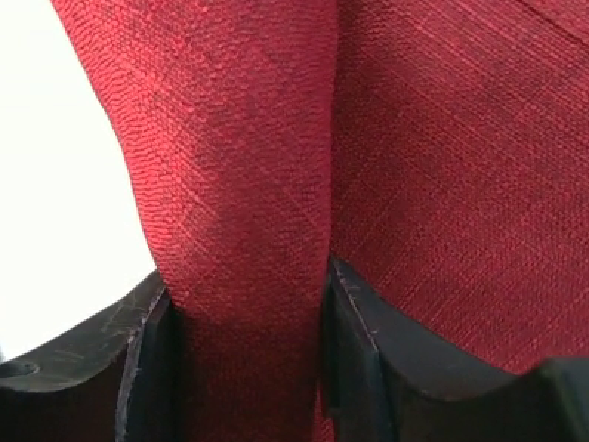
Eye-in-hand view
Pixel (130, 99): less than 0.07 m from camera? No
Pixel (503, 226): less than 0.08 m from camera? No
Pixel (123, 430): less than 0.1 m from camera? Yes
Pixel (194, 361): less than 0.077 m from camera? No
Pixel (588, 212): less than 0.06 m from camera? No
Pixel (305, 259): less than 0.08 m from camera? No
